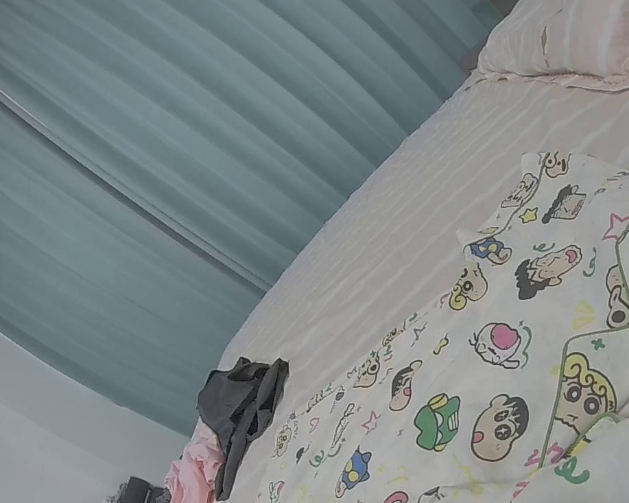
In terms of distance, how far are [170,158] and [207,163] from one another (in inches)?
7.29

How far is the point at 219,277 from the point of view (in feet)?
6.351

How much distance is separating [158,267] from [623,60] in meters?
2.039

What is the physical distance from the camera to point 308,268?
1134mm

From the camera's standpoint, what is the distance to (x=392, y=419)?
0.294 metres

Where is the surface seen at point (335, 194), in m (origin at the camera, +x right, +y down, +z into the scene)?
(0.087, -0.257, 1.683)

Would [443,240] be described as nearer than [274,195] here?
Yes

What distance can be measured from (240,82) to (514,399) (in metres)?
1.640

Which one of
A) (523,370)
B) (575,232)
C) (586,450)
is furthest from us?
(575,232)

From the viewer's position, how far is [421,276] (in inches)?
17.15

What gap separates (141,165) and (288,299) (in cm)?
112.9

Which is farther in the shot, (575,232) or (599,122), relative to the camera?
(599,122)

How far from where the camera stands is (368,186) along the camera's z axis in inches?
48.14

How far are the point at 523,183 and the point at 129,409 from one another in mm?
2933

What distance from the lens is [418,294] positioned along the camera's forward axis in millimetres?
412

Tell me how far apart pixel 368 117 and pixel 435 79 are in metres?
0.316

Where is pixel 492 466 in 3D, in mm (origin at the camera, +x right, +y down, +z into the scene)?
(99, 123, 163)

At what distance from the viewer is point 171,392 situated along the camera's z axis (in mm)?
2335

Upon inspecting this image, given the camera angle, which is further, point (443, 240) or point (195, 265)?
point (195, 265)

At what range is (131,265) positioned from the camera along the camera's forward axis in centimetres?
197.5

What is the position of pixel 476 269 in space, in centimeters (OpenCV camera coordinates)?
(14.8, 1.2, 31.2)

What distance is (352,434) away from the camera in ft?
1.109

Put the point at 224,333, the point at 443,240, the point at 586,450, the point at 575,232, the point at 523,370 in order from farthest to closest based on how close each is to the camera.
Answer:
the point at 224,333 > the point at 443,240 > the point at 575,232 > the point at 523,370 > the point at 586,450
